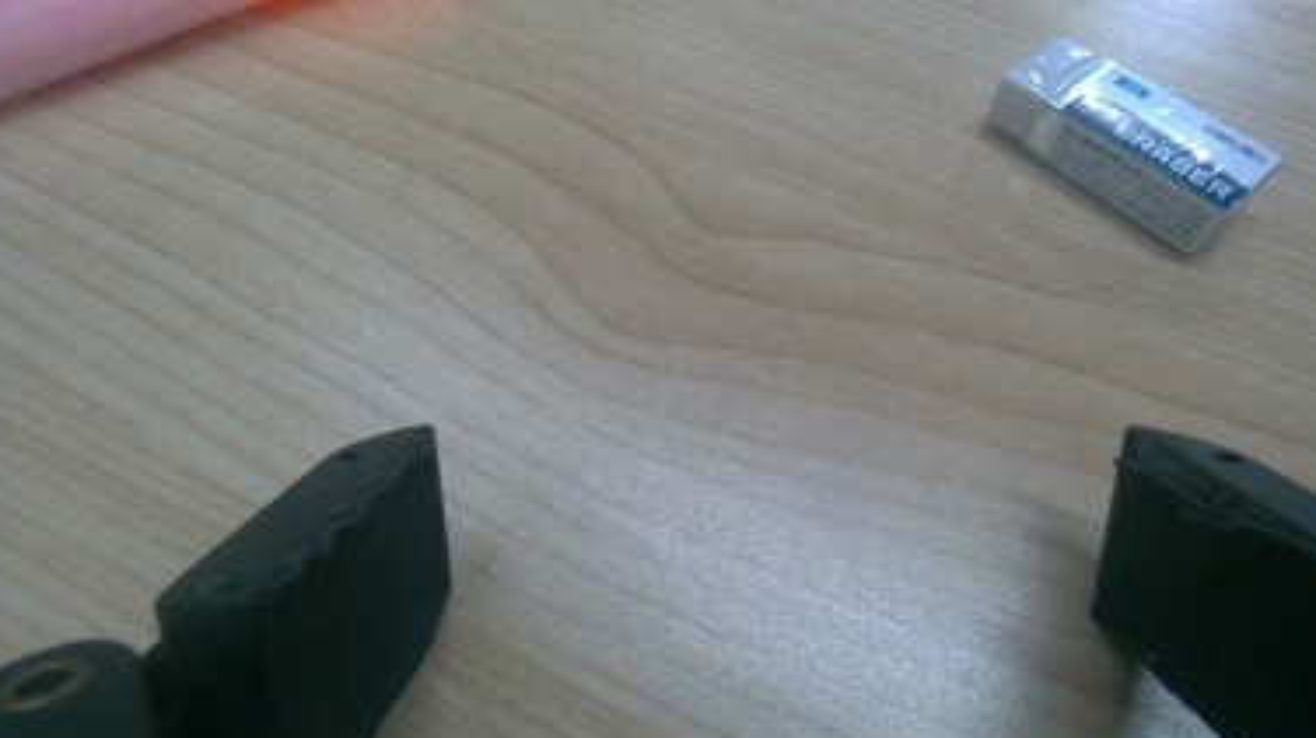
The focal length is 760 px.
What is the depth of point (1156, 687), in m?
0.094
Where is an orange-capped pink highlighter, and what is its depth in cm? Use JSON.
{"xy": [33, 40], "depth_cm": 13.7}
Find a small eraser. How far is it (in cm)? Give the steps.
Position in the image: (1146, 148)
Edge pixels: (1022, 64), (1240, 209)
Size in the image = sqrt((1240 - 1022)^2 + (209 - 64)^2) = 262 px
Actual size ≈ 4.3 cm
Depth = focal length * actual size / size in the image = 760 * 4.3 / 262 = 12.5 cm
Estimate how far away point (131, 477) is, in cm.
10.8
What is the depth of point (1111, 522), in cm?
8.3
